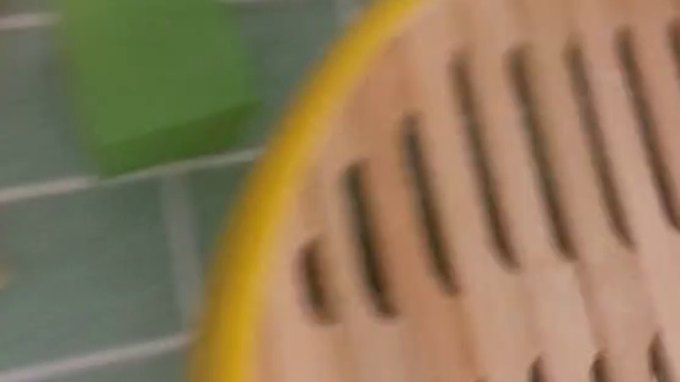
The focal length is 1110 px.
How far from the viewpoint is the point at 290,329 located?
0.221m

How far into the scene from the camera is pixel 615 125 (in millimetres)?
259

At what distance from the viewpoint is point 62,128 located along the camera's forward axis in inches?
10.39

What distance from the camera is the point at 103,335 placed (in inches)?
9.98

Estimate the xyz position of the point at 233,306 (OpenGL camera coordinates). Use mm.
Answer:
(-19, -20, -196)

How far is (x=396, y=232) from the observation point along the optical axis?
0.790ft

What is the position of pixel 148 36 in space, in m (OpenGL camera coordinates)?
(-0.041, 0.033, -0.239)

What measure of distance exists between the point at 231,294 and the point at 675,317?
0.357 ft

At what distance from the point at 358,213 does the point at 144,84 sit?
0.172ft

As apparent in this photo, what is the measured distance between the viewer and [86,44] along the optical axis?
23.8cm

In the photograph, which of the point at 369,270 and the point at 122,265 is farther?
the point at 122,265

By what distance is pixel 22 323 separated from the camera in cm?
25.1

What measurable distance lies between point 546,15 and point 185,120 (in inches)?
3.54

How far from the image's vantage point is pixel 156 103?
0.235 m

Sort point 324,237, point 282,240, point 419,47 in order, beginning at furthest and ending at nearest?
point 419,47 > point 324,237 > point 282,240

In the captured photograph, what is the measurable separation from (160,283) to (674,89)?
0.427 feet

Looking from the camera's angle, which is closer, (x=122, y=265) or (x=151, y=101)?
(x=151, y=101)

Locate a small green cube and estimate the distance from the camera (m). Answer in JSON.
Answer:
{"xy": [156, 63], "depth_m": 0.237}
